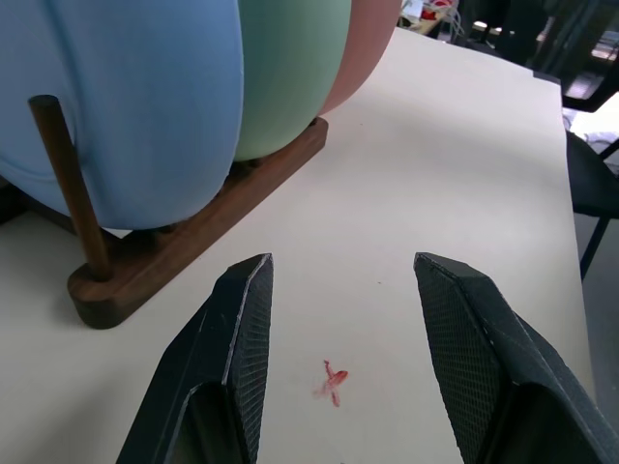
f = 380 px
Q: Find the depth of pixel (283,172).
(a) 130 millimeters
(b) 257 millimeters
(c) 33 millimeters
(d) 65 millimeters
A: b
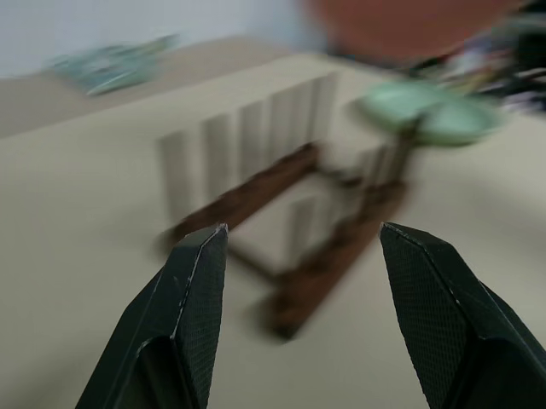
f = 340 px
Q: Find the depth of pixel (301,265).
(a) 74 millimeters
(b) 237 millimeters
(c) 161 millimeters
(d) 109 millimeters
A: b
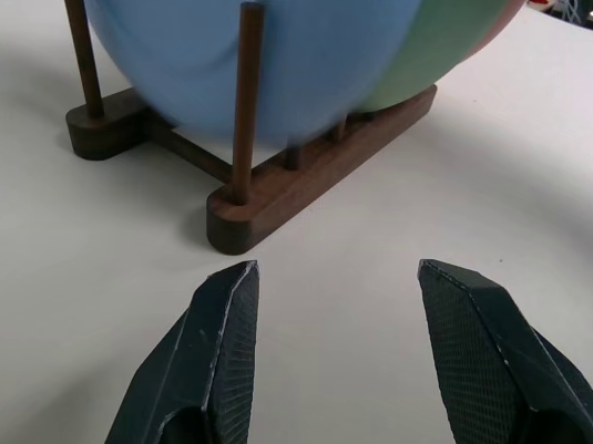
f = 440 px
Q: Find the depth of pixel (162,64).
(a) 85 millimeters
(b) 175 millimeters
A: b
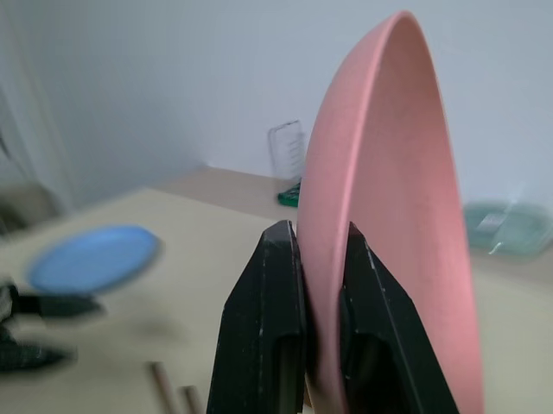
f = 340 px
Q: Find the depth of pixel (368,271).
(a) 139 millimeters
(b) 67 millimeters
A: b
